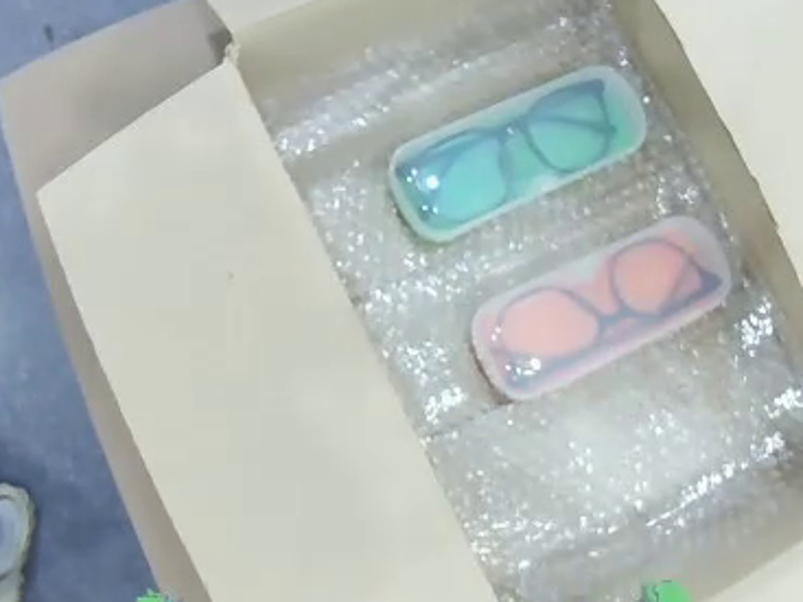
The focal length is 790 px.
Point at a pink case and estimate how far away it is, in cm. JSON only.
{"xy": [602, 305], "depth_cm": 47.0}
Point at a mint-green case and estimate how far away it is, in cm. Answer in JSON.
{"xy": [524, 152], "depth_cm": 45.7}
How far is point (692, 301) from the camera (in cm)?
47.1
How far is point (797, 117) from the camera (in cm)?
41.1
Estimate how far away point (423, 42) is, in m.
0.483
